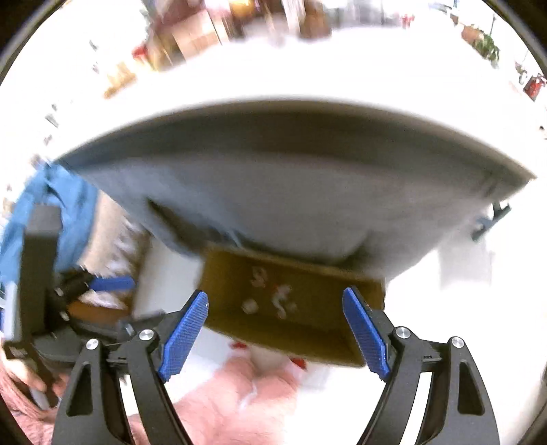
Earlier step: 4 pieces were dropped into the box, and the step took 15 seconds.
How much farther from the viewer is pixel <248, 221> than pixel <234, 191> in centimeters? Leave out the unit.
9.7
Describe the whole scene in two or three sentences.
A wide-angle view looks down past a black gripper with blue pads at a table draped in a pale grey cloth. Below the table edge, an open brown box with a few pale bits inside sits on a light floor. A person in pink trousers is at the bottom, and blurry items stand along the far side of the table.
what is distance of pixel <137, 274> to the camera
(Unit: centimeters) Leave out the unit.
84.4
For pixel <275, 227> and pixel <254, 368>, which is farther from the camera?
pixel <254, 368>
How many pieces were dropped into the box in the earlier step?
4 pieces
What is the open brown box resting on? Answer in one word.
Floor
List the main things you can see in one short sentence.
I can see a cloth-covered table, an open brown box on the floor, a black gripper with blue pads, another black device on the left, and a person's legs in pink trousers.
